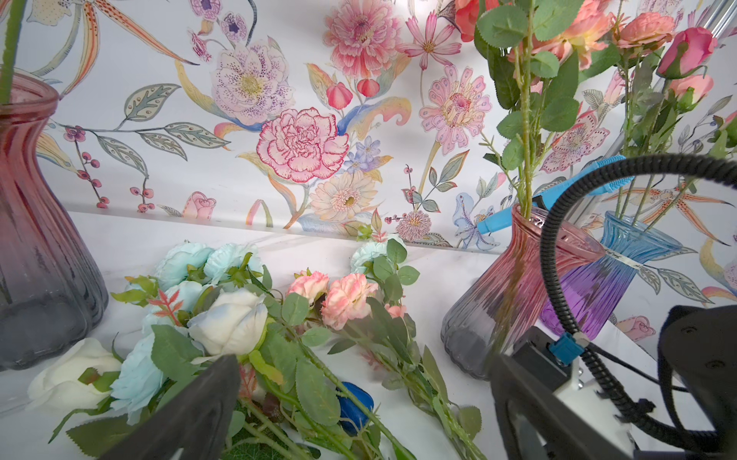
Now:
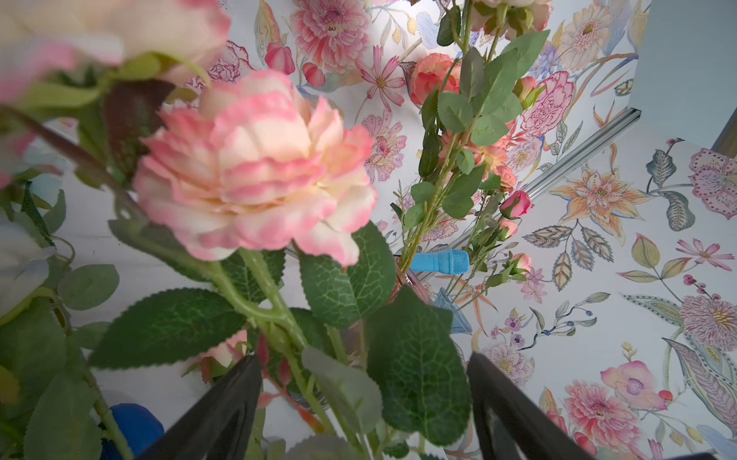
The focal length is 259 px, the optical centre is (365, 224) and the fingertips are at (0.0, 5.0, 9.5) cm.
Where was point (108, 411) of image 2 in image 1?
[339, 382]
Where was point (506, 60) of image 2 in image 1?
out of view
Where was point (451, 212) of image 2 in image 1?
[556, 127]
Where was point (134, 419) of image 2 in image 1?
[352, 387]
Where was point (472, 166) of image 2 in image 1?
[557, 64]
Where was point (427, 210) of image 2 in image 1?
[524, 141]
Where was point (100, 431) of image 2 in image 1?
[337, 392]
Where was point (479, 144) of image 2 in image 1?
[553, 35]
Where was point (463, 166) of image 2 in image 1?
[543, 71]
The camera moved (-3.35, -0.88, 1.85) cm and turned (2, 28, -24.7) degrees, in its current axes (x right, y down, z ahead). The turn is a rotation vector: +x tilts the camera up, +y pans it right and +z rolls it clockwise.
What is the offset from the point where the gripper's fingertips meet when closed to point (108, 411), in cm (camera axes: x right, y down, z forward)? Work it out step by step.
In image 1: (339, 382)
Lens distortion: small, but non-square pixels can throw off triangulation
Estimated depth ≈ 16.0 cm
Right of the camera ≈ -15.9 cm
Down from the camera ≈ 10.9 cm
Offset = (right, down, depth) − fingertips = (-15.9, 10.9, 16.0) − (0.0, 5.0, 9.5) = (-15.9, 5.9, 6.5) cm
Between the fingers? no
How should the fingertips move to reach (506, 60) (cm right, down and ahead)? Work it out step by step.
In image 1: out of view, so can't triangulate
Estimated depth ≈ 23.0 cm
Right of the camera ≈ 12.6 cm
Down from the camera ≈ -13.7 cm
Offset = (right, down, depth) − fingertips = (12.6, -13.7, 23.0) − (0.0, 5.0, 9.5) = (12.6, -18.7, 13.5) cm
Between the fingers? no
